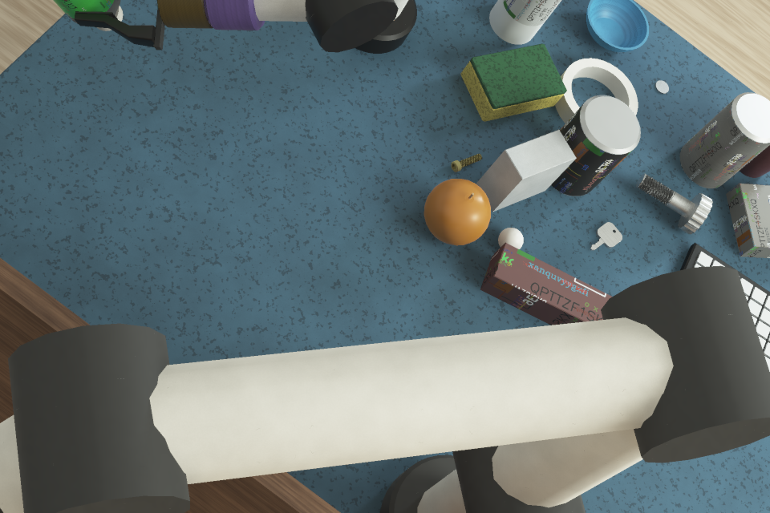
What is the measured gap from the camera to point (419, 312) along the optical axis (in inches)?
55.95

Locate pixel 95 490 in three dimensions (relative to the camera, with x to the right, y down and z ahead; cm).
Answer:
(-16.6, 13.5, 77.6)

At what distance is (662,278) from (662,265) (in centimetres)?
66.2

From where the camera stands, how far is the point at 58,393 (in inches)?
31.45

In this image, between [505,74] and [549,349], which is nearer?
[549,349]

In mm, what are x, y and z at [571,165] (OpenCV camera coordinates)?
(207, -101, 1500)

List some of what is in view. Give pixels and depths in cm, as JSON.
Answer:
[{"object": "sponge", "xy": [513, 82], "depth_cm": 154.7}, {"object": "bolt", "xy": [465, 162], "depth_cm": 150.9}]

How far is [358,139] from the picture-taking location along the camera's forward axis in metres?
1.486

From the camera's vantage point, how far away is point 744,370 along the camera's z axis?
88.4 cm

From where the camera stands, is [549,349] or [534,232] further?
[534,232]

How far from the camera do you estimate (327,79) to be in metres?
1.505

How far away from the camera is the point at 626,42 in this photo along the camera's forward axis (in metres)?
1.670

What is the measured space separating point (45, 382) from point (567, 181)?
0.840m

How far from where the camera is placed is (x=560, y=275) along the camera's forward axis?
1.454m

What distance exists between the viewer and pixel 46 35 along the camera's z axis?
4.623 ft

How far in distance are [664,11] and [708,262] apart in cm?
154.8

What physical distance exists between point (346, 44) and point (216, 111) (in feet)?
0.947

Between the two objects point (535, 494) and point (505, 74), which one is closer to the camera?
point (535, 494)
